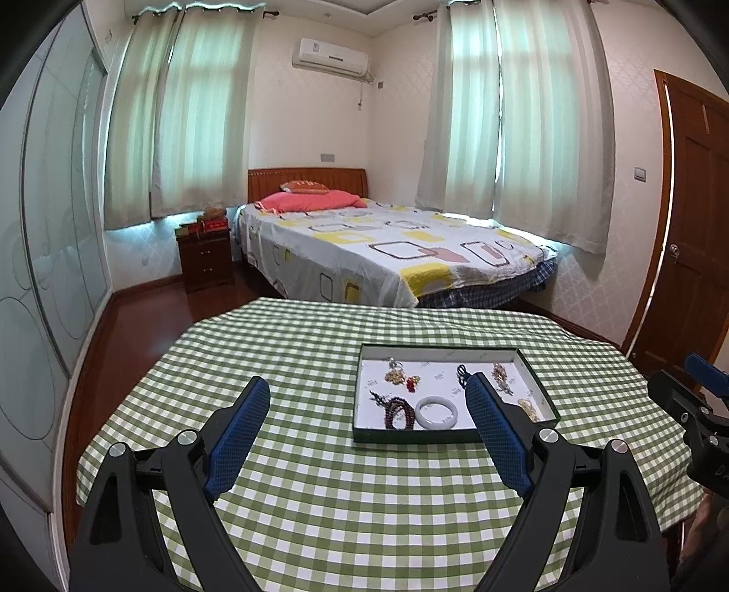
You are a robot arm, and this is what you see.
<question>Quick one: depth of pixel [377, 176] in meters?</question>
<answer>2.88 m.</answer>
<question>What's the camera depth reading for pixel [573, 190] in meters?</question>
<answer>1.34 m.</answer>
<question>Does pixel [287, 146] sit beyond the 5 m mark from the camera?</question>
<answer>No.</answer>
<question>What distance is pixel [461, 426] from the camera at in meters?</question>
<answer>0.39 m.</answer>
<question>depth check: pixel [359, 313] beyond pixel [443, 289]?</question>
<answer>No.</answer>
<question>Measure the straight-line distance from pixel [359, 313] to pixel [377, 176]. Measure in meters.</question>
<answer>2.61 m.</answer>
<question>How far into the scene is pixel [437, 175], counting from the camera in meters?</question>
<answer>2.16 m.</answer>
